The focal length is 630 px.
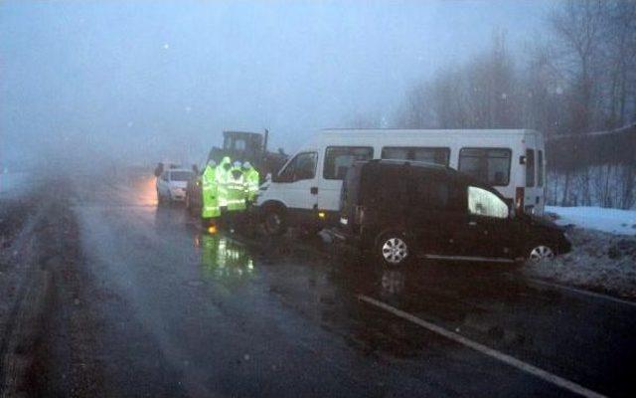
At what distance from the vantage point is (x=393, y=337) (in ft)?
21.0

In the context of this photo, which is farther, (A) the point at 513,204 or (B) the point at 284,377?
(A) the point at 513,204

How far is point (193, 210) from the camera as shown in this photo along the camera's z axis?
72.7 feet

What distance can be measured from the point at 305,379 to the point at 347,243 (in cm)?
647

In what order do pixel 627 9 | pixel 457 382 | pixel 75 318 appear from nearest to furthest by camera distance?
pixel 457 382 < pixel 75 318 < pixel 627 9

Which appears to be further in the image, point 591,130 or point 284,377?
point 591,130

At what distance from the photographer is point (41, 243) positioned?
12812 mm

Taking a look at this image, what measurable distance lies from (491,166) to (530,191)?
3.18 feet

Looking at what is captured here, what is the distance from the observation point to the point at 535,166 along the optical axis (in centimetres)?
1293

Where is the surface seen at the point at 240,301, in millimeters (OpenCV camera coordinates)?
(-978, 1306, 7941)

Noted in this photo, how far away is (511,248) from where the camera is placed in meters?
11.2

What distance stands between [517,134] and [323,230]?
5184mm

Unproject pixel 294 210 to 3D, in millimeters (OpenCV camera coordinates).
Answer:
(-558, 273, 14945)

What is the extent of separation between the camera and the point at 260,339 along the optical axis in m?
6.27

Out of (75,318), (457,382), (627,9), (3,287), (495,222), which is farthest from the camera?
(627,9)

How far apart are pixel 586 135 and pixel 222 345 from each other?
3017cm

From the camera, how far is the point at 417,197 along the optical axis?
37.2 ft

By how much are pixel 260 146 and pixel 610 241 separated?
1460 centimetres

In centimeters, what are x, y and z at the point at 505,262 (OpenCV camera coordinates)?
(363, 122, 1212)

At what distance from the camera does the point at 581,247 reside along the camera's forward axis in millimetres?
12555

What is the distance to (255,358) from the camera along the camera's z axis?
568 centimetres

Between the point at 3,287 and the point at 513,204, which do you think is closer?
the point at 3,287

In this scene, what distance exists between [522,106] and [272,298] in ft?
114
